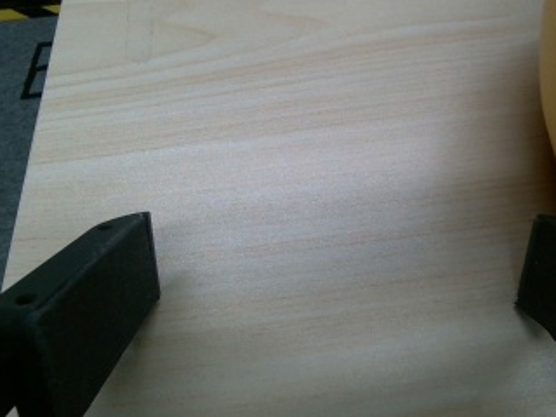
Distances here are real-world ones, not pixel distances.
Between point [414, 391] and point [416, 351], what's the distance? 0.9 centimeters
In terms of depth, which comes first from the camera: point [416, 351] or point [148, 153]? point [416, 351]
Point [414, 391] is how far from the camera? 8.8 centimeters
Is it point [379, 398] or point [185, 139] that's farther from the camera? point [185, 139]
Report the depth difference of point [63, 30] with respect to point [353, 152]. 3.6 centimeters
